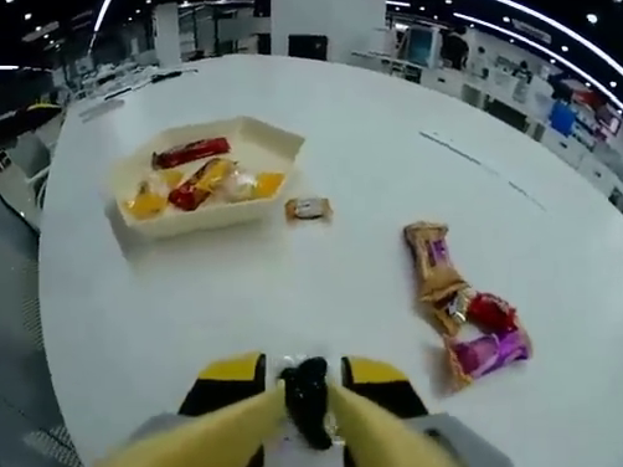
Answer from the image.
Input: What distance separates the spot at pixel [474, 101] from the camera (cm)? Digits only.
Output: 200.8
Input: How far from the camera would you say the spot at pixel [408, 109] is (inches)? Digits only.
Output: 21.2
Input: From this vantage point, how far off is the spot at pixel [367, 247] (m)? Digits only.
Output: 0.208
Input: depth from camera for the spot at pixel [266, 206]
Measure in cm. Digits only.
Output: 19.6
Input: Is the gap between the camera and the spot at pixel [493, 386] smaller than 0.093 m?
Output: no
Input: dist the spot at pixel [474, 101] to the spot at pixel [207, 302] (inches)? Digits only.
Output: 112.9
